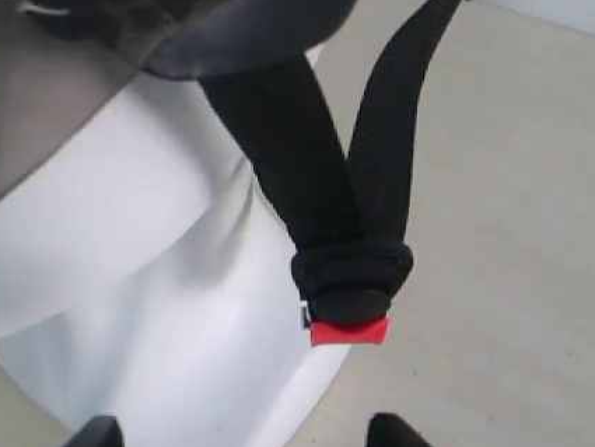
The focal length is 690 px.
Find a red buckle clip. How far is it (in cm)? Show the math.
Pixel: (349, 331)
Edge pixels: (309, 335), (386, 329)
Size in pixels = √((386 − 309)² + (335 − 329)²) = 77 px
Physical size ≈ 2.3 cm
Depth = focal length × physical size / size in pixels = 690 × 2.3 / 77 = 20.6 cm
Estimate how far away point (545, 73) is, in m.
0.541
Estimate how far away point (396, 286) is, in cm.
18.8
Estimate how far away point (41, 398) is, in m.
0.323
